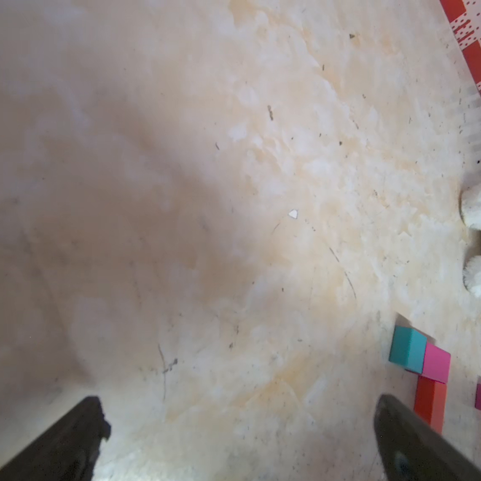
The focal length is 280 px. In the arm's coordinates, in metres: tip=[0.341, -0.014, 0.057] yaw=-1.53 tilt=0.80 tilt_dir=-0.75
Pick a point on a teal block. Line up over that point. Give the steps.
Teal block: pixel (408, 346)
Going straight down, the gripper lands at: (178, 371)
Error right in the image ≈ 0.197 m
Error up in the image ≈ -0.017 m (measured in the arm's xy plane; from this camera angle, the point appears above the landing spot)
Image right, in the arm's axes = (cos(yaw), sin(yaw)) = (cos(-1.53), sin(-1.53)) = (0.041, -0.999)
Image up, in the arm's axes = (-sin(yaw), cos(yaw)) = (0.999, 0.041)
Move = error right × image right + error up × image up = 0.197 × (0.041, -0.999) + (-0.017) × (0.999, 0.041) = (-0.009, -0.198) m
Target = tip + move = (0.341, -0.014) + (-0.009, -0.198) = (0.332, -0.212) m
Length of the move = √((-0.009)² + (-0.198)²) = 0.198 m
Already lined up (within 0.02 m)? 0.198 ≥ 0.02, so no
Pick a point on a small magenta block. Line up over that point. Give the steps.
Small magenta block: pixel (436, 357)
Going straight down, the gripper lands at: (178, 371)
Error right in the image ≈ 0.250 m
Error up in the image ≈ -0.033 m (measured in the arm's xy plane; from this camera angle, the point appears above the landing spot)
Image right, in the arm's axes = (cos(yaw), sin(yaw)) = (cos(-1.53), sin(-1.53)) = (0.041, -0.999)
Image up, in the arm's axes = (-sin(yaw), cos(yaw)) = (0.999, 0.041)
Move = error right × image right + error up × image up = 0.250 × (0.041, -0.999) + (-0.033) × (0.999, 0.041) = (-0.023, -0.251) m
Target = tip + move = (0.341, -0.014) + (-0.023, -0.251) = (0.318, -0.265) m
Length of the move = √((-0.023)² + (-0.251)²) = 0.252 m
Already lined up (within 0.02 m)? 0.252 ≥ 0.02, so no
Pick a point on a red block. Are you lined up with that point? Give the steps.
Red block: pixel (431, 390)
Going straight down, the gripper lands at: (178, 371)
Error right in the image ≈ 0.247 m
Error up in the image ≈ -0.063 m
Image right, in the arm's axes = (cos(yaw), sin(yaw)) = (cos(-1.53), sin(-1.53)) = (0.041, -0.999)
Image up, in the arm's axes = (-sin(yaw), cos(yaw)) = (0.999, 0.041)
Move = error right × image right + error up × image up = 0.247 × (0.041, -0.999) + (-0.063) × (0.999, 0.041) = (-0.053, -0.249) m
Target = tip + move = (0.341, -0.014) + (-0.053, -0.249) = (0.288, -0.263) m
Length of the move = √((-0.053)² + (-0.249)²) = 0.255 m
Lined up (within 0.02 m)? 0.255 ≥ 0.02, so no
